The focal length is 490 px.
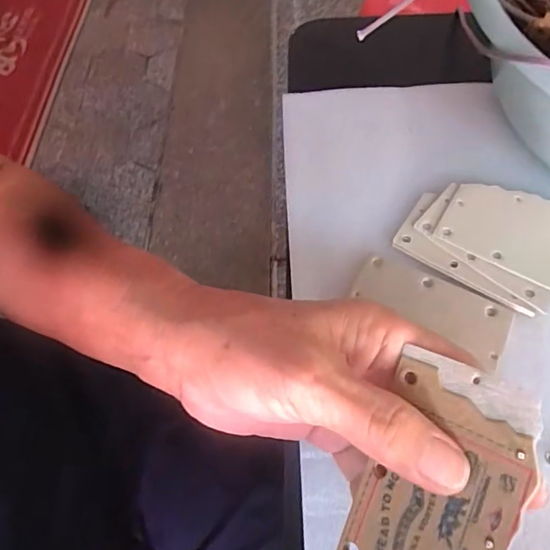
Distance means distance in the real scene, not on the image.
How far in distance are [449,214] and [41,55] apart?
5.657 feet

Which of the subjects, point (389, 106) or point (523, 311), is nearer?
point (523, 311)

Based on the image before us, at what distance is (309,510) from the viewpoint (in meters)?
0.233

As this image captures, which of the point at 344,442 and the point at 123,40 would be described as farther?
the point at 123,40

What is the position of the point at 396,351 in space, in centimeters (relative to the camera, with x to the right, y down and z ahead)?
(4.8, 2.9, 19.3)

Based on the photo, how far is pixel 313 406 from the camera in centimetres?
17.4

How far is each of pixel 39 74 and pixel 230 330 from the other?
66.76 inches

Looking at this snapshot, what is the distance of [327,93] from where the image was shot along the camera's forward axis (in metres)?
0.346

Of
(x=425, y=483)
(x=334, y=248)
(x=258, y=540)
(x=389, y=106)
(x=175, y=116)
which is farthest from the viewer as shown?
(x=175, y=116)

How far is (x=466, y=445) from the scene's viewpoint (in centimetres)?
17.7

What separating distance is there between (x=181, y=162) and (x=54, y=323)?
42.49 inches

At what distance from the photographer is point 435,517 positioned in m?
0.176

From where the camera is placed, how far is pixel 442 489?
17.1 cm

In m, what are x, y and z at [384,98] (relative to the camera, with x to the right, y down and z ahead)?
(0.079, -0.128, 0.341)

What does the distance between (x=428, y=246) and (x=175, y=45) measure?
1512 mm

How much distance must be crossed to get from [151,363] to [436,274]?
15.8 centimetres

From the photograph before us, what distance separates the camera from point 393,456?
0.169 metres

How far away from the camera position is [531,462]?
16.5 cm

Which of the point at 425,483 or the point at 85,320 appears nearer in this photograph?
the point at 425,483

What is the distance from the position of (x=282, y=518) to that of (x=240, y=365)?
9.26 inches

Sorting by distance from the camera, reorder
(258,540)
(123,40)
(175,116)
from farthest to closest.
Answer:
(123,40) > (175,116) > (258,540)

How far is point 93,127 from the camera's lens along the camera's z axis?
140.1 centimetres

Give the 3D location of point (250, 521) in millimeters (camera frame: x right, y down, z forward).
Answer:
(-16, 176, 375)
